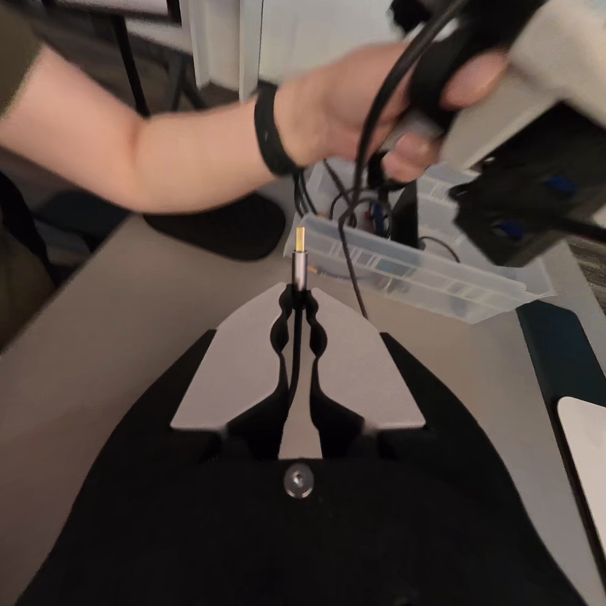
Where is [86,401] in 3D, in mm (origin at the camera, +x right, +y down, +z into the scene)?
(-190, 87, 223)

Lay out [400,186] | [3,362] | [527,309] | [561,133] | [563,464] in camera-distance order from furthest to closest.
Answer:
1. [527,309]
2. [563,464]
3. [3,362]
4. [400,186]
5. [561,133]

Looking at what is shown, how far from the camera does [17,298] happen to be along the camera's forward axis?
310mm

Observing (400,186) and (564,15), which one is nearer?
(564,15)

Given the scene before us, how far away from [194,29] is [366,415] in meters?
2.690

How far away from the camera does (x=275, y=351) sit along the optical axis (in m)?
0.087

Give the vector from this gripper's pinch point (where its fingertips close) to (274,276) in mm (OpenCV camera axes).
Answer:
(-36, -28, 190)

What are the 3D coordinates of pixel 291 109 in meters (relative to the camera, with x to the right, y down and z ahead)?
(-0.009, -0.149, 0.196)

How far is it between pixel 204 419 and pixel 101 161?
0.327m

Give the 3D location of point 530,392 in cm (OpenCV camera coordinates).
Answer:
(29.0, 11.4, 32.4)

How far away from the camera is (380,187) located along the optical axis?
0.670ft

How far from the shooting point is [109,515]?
0.159ft

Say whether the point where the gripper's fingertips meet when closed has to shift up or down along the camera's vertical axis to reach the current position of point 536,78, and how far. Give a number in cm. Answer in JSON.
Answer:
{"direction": "up", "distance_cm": 7.5}

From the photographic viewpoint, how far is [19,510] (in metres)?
0.181

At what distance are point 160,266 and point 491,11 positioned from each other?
0.330 meters

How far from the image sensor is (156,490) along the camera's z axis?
0.160 feet

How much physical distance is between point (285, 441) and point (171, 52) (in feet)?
5.450

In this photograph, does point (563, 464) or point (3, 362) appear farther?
point (563, 464)

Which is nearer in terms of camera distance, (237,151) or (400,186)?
(400,186)

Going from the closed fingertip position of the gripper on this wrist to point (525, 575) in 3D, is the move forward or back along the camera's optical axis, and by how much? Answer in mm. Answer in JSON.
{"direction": "back", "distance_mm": 106}

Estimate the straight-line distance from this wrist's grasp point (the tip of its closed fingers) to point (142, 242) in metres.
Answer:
0.274

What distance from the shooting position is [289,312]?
0.421 feet

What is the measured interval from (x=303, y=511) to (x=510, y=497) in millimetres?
42

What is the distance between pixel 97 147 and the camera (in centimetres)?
26.0

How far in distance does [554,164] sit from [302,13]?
275.4 cm

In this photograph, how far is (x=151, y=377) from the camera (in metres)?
0.243

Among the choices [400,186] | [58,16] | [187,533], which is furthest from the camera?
[58,16]
